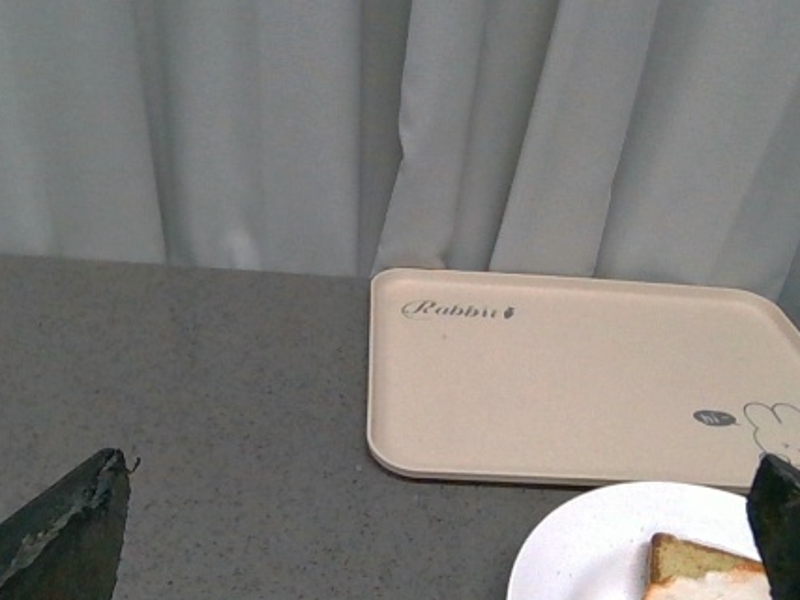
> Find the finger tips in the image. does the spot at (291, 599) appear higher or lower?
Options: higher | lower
lower
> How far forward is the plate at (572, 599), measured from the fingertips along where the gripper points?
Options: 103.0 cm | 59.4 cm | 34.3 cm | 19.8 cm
19.8 cm
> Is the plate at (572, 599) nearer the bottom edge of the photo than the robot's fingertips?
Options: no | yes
yes
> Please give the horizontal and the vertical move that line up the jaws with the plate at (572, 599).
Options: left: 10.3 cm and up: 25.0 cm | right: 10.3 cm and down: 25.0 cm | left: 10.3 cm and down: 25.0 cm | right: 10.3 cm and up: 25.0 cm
right: 10.3 cm and down: 25.0 cm
